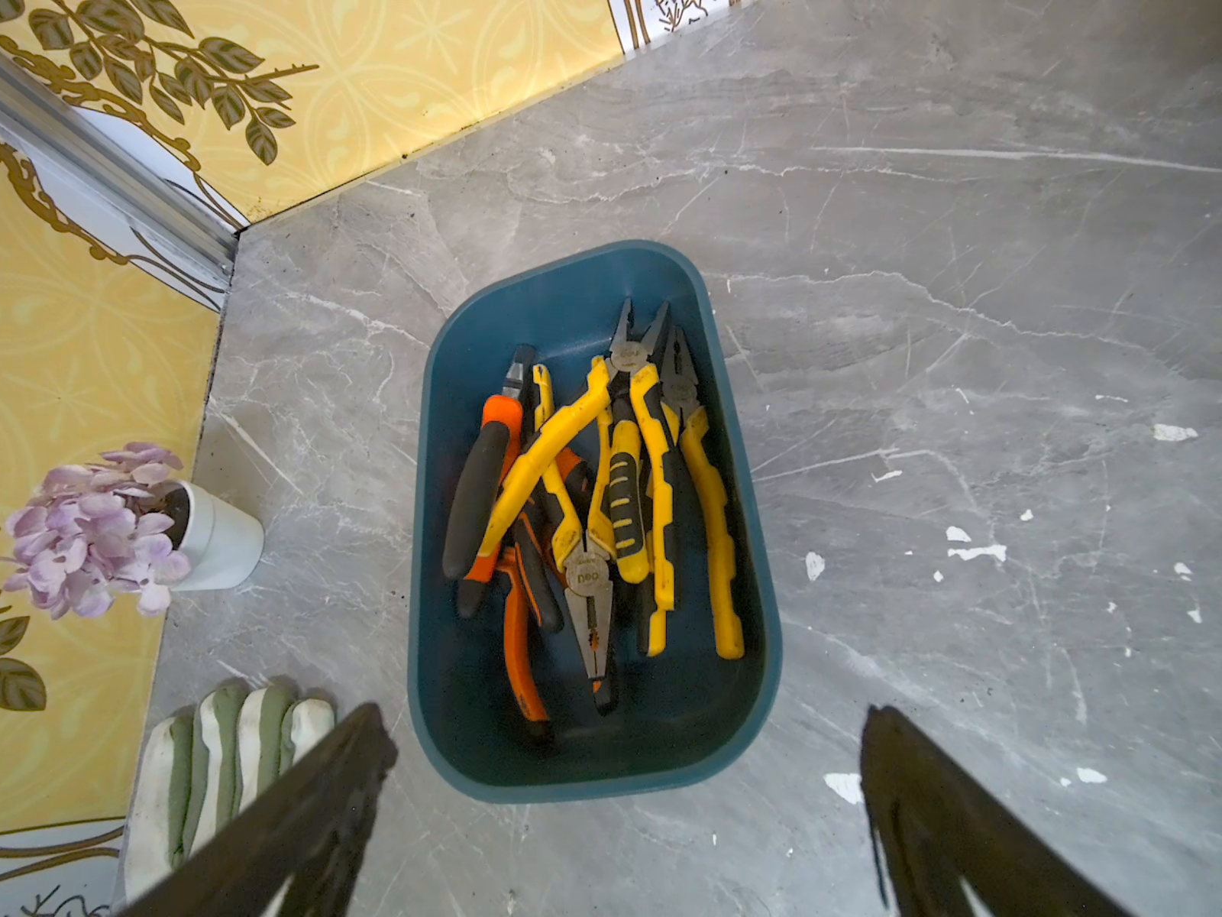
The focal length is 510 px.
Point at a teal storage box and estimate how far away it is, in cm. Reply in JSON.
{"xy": [690, 714], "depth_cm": 24.7}
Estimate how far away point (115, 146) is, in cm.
46.7
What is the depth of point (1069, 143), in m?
0.29
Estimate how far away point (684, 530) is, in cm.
28.1
